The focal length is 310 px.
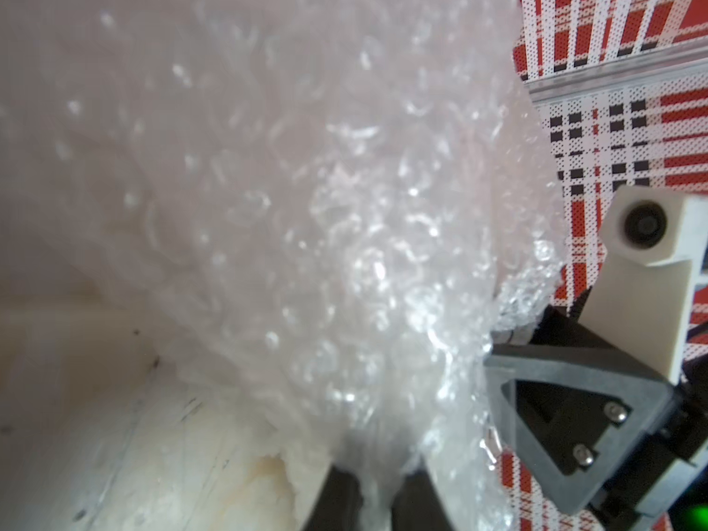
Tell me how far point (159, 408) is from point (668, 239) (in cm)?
20.5

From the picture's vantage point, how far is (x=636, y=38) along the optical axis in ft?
1.646

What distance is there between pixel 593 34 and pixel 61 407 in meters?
0.765

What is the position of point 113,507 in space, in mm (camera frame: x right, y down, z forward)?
(-64, 61, 90)

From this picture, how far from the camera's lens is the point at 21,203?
7.2cm

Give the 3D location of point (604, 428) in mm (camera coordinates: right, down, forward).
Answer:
(99, 60, 120)

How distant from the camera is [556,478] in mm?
127

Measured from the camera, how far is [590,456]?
0.401ft

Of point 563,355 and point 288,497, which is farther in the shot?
point 288,497

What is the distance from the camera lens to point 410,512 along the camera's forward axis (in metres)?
0.062

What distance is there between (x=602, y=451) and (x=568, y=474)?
0.016m

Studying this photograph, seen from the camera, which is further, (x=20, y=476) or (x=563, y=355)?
(x=563, y=355)

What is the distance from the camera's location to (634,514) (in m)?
0.125

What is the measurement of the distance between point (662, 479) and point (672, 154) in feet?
2.231

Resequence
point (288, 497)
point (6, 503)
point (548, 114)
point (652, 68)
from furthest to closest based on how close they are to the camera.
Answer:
point (548, 114) → point (652, 68) → point (288, 497) → point (6, 503)

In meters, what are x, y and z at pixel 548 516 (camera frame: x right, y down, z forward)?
(0.364, 0.440, 0.580)

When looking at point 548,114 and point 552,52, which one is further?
point 548,114

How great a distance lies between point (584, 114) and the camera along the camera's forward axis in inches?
24.16

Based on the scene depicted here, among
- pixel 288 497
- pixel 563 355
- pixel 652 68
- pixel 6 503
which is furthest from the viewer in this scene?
pixel 652 68

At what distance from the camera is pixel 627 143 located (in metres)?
0.575

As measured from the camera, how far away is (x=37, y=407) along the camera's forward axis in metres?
0.077

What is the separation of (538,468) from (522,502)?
0.642 meters

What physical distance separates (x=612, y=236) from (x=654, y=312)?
0.039m
